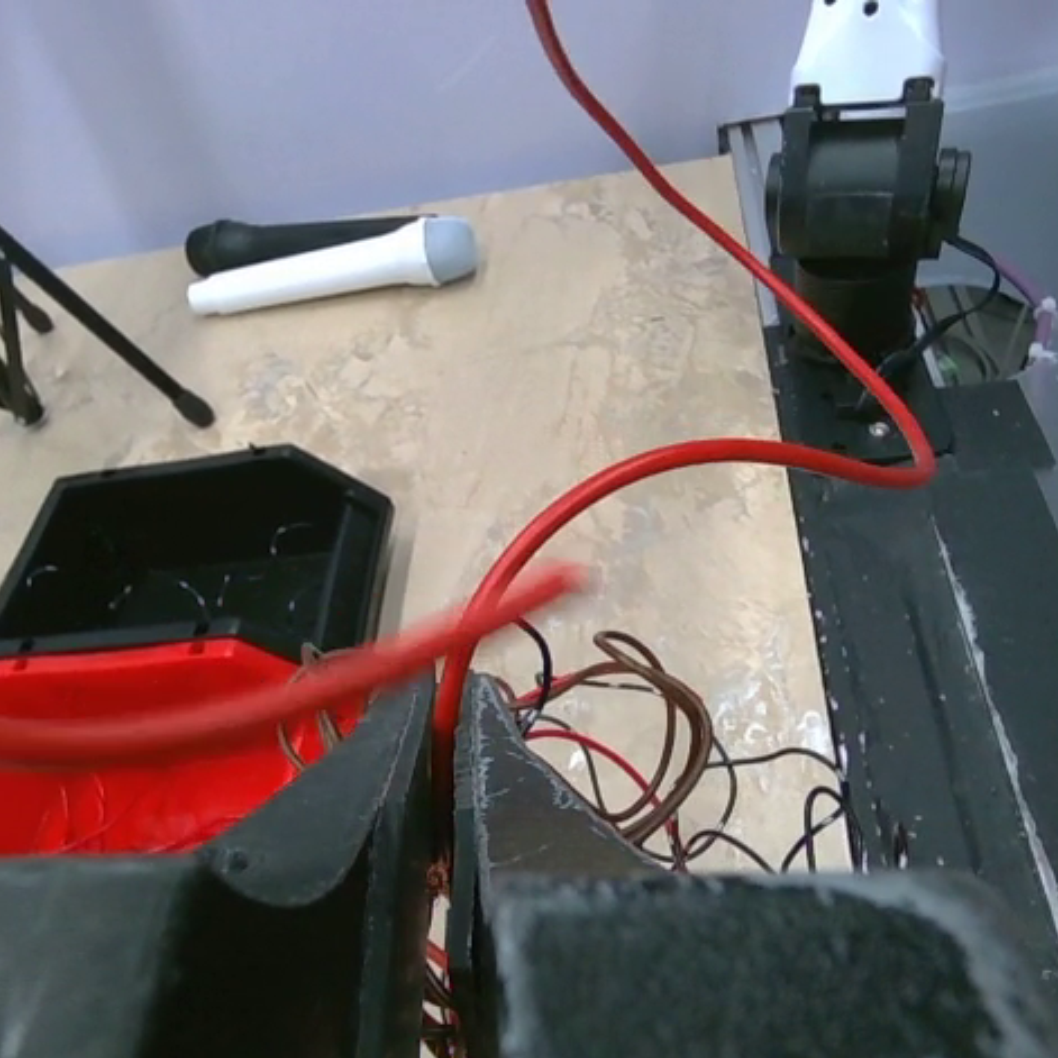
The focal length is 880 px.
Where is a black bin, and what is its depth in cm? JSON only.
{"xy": [252, 544], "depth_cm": 49.4}
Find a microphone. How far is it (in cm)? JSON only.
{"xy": [432, 248], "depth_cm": 63.0}
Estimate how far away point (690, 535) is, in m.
0.454
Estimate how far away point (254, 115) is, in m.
0.734
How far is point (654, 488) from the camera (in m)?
0.481
